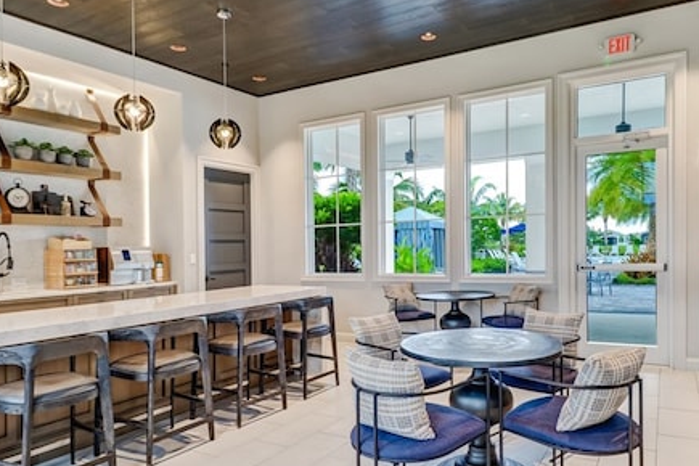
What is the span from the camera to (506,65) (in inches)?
236

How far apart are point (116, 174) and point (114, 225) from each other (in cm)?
61

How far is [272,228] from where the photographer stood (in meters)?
8.07

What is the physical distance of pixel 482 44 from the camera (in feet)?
19.8

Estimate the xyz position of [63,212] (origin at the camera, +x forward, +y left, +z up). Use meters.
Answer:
(6.09, 3.08, 0.20)

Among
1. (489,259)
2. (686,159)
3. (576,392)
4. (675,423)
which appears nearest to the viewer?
(576,392)

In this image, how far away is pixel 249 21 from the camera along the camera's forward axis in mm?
5562

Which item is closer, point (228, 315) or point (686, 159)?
point (228, 315)

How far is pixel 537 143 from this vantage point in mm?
5801

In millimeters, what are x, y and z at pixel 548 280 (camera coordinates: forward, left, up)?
(5568, -2204, -523)

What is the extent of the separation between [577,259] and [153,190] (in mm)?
5326

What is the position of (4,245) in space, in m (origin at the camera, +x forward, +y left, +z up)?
(5.77, 3.50, -0.14)

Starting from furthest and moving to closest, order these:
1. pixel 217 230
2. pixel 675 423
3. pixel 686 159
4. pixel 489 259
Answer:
1. pixel 217 230
2. pixel 489 259
3. pixel 686 159
4. pixel 675 423

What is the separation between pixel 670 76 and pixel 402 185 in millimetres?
3245

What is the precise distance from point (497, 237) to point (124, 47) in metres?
4.74

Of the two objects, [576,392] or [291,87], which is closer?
[576,392]

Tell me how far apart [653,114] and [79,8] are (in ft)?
18.6

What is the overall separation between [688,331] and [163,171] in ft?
21.0

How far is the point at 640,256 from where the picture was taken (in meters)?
5.14

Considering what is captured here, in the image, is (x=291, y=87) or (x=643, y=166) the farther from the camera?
(x=291, y=87)

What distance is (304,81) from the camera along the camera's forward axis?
747 cm

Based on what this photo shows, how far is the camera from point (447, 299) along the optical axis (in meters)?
5.29

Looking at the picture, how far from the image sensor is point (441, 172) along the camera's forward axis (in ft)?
21.3
